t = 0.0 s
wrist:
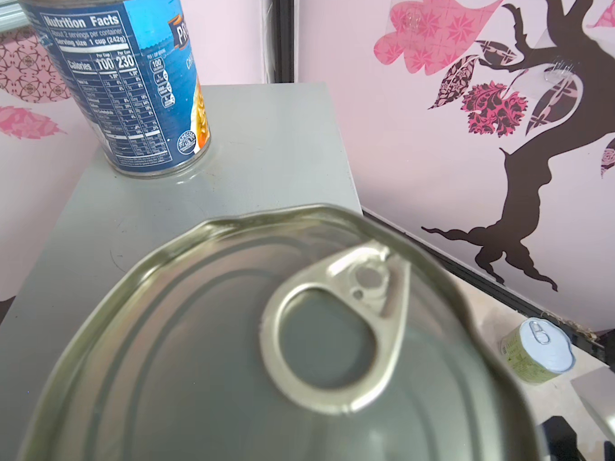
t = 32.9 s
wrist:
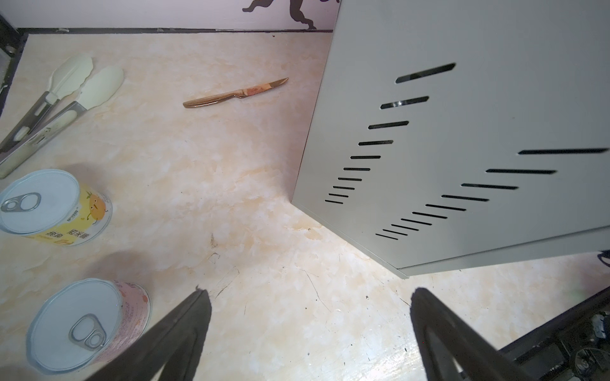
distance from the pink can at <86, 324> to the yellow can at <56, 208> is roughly 13 centimetres
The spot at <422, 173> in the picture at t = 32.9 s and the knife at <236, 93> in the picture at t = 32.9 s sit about 38 centimetres from each other.
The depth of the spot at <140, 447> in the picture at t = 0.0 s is 7 centimetres.
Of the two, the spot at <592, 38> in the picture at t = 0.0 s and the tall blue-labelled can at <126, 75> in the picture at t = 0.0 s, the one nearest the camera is the tall blue-labelled can at <126, 75> in the picture at t = 0.0 s.
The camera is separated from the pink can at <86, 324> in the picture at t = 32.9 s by 20 centimetres.
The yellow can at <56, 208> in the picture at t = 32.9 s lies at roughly 24 centimetres from the camera.
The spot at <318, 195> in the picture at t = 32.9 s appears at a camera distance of 28 centimetres.
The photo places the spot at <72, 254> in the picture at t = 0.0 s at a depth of 19 centimetres.
